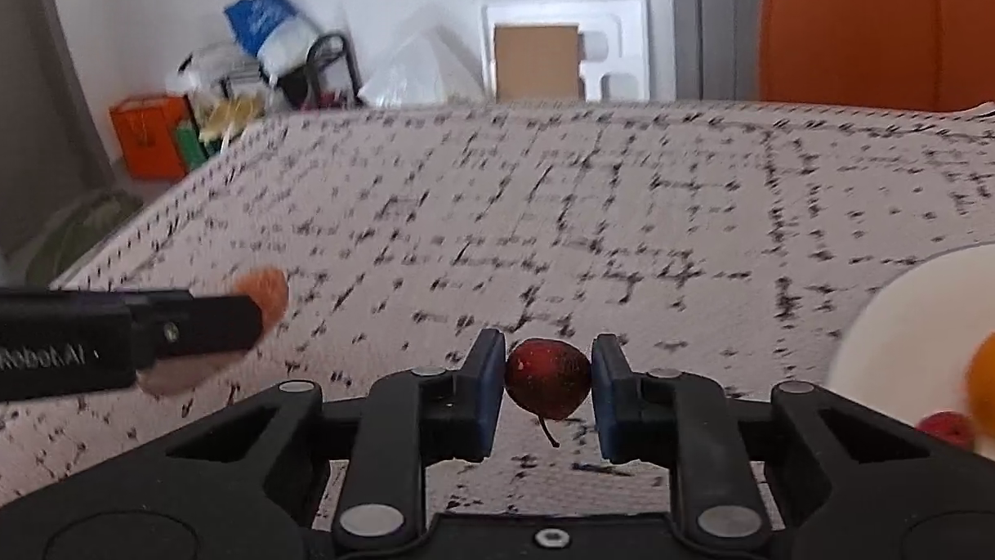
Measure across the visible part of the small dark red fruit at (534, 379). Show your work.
True size ≈ 1.7 cm
Opposite edges: (506, 362), (580, 406)
Size in the image = √((580 - 506)² + (406 - 362)²) = 86 px
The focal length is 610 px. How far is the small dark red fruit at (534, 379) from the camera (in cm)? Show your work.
Depth = focal length · true size / size in the image = 610 · 1.7 / 86 = 12.1 cm
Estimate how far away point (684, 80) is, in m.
1.648
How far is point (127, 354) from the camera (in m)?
0.113
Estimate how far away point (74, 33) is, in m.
2.034
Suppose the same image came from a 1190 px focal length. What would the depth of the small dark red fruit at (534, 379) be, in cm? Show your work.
Depth = focal length · true size / size in the image = 1190 · 1.7 / 86 = 23.5 cm
